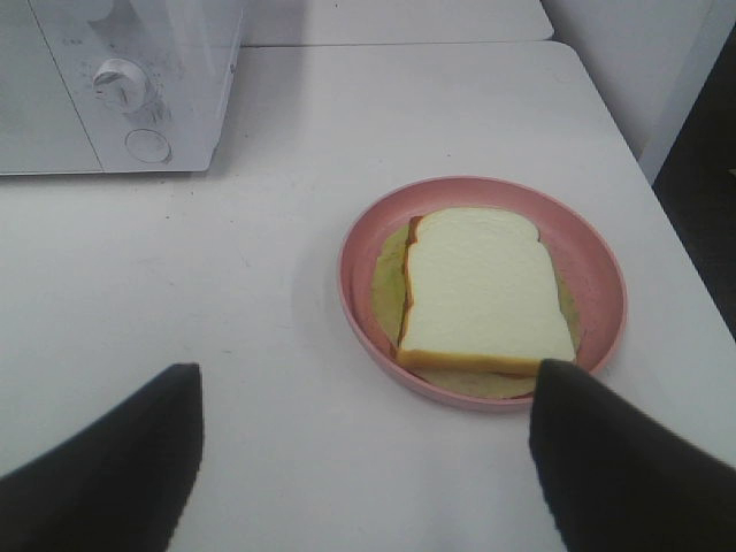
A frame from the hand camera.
Estimate the real-world distance between the spot at pixel [621, 511] and the sandwich located at [484, 288].
Answer:
Roughly 30.2 centimetres.
How far into the scene is the spot at pixel [166, 96], counting from the camera?
Answer:
Roughly 45.9 centimetres.
Is the sandwich located at [484, 288] more in the foreground than the microwave located at [69, 93]? (Y/N)
Answer:
Y.
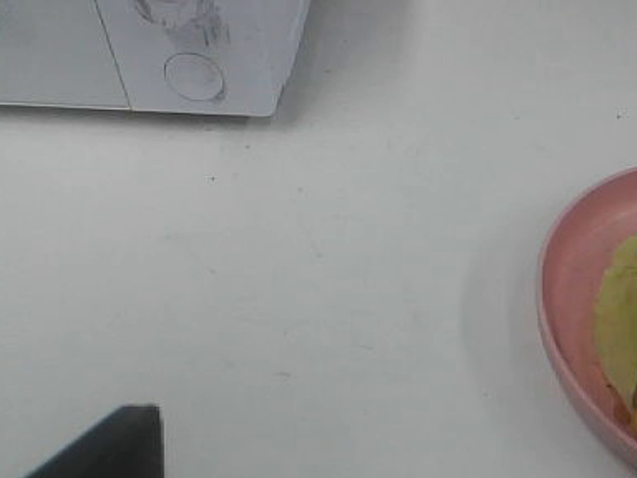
Estimate the real-world distance between the round pink plate located at [568, 268] and the spot at pixel [161, 390].
Answer:
Roughly 21.6 centimetres.
How far into the scene is the round pink plate located at [568, 268], counting from the camera?
Answer:
Roughly 42.6 centimetres.
Is the spot at pixel [629, 52] more in the foreground than the spot at pixel [271, 357]? (Y/N)
Answer:
N.
